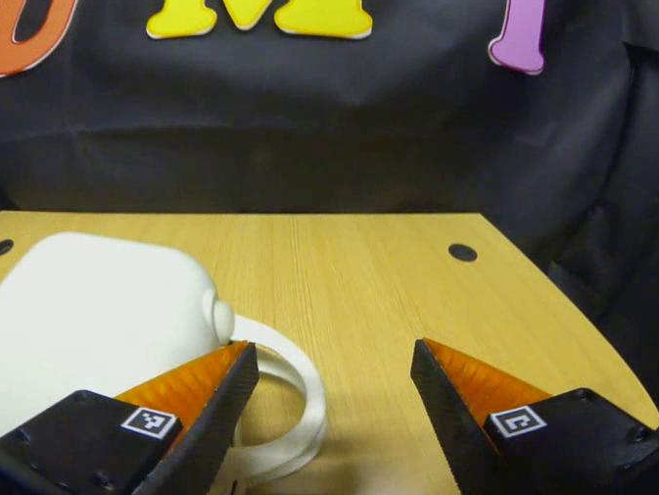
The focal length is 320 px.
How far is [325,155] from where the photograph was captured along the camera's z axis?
0.481 metres

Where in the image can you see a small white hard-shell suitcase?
(84, 325)

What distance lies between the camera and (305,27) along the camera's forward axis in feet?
1.094

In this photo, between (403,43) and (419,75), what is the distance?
66 mm

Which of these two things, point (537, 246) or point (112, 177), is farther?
point (537, 246)

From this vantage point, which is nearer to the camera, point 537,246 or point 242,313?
point 242,313

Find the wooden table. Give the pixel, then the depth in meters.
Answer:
[363,281], 0.427 meters

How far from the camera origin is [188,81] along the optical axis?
1.179 ft

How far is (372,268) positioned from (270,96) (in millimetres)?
326

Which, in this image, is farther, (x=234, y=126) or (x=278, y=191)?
(x=278, y=191)

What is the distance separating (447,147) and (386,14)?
28.7 cm

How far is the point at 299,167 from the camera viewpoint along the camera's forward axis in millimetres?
489

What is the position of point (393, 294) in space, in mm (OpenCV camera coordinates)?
(85, 73, 409)

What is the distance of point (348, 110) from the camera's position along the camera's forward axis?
0.432m

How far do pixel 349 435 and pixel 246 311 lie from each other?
8.02 inches

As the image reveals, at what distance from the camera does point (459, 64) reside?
393mm

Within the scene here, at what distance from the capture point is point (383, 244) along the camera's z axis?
503 mm

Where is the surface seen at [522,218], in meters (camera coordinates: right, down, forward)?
(0.442, -0.066, 0.611)

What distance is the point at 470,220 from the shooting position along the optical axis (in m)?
0.590
